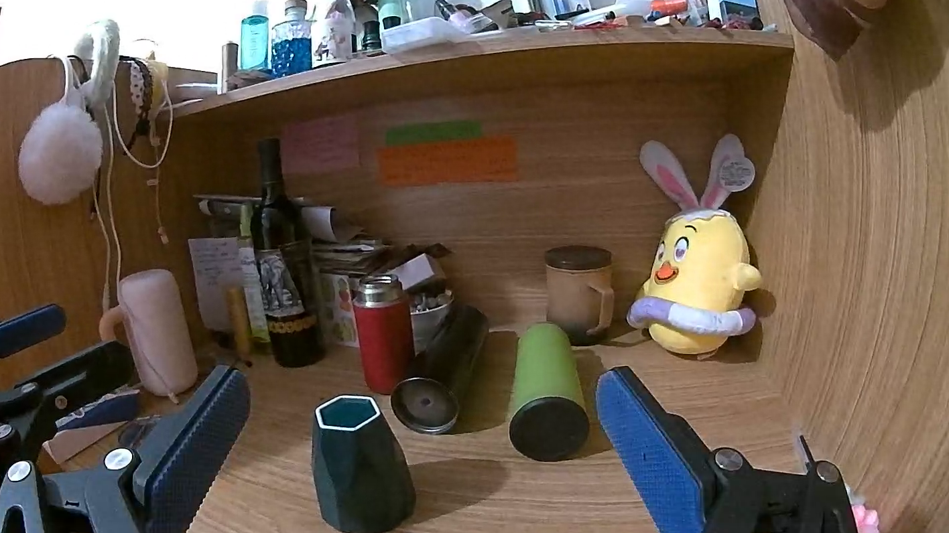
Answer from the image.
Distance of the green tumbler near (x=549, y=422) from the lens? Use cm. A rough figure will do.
Roughly 30 centimetres from the viewpoint.
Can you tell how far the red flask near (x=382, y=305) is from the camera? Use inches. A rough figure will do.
The red flask near (x=382, y=305) sits about 17 inches away.
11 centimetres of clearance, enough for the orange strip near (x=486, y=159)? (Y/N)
Y
